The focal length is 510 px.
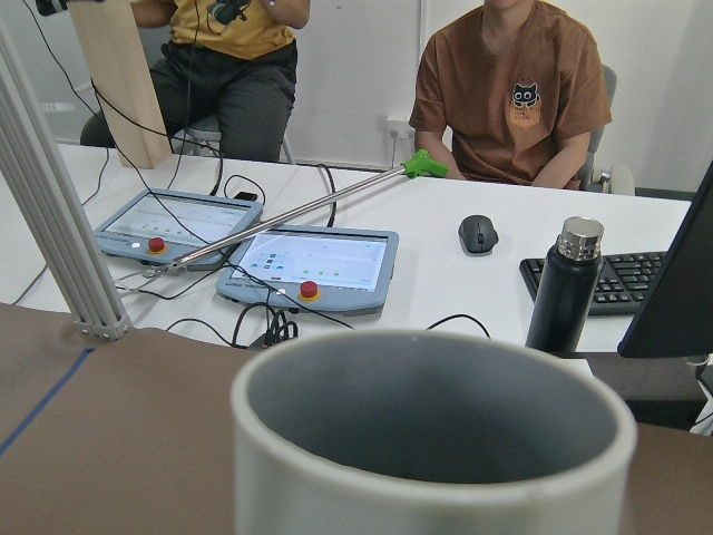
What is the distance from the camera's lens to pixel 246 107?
4.636 feet

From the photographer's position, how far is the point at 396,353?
0.481 ft

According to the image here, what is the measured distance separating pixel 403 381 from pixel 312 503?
5.8 cm

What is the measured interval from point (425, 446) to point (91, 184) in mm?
1039

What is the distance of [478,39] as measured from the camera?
52.63 inches

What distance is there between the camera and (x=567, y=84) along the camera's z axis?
1.292m

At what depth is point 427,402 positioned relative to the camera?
14.9cm

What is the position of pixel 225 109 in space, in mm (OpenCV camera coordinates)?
(-359, -423, 1398)

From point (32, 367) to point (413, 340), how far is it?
0.565 metres

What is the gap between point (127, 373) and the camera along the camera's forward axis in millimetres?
572

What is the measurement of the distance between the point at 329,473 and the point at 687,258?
0.507 metres

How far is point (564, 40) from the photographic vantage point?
1261mm

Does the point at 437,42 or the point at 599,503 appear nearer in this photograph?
the point at 599,503

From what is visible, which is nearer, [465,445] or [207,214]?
[465,445]

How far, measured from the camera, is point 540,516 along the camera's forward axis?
0.310 ft

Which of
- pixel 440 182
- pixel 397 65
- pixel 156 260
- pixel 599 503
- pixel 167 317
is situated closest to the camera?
pixel 599 503

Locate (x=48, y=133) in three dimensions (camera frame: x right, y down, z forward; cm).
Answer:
(-29.8, -12.8, 49.5)

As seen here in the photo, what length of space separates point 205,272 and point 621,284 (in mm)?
681

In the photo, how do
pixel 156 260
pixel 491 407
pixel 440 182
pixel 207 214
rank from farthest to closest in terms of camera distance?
pixel 440 182 → pixel 207 214 → pixel 156 260 → pixel 491 407

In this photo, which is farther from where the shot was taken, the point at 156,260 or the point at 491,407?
the point at 156,260

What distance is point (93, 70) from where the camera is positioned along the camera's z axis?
103.9cm

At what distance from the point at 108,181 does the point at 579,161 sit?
3.708 ft

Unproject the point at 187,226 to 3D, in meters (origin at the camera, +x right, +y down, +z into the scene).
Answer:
(-0.307, -0.070, 0.929)
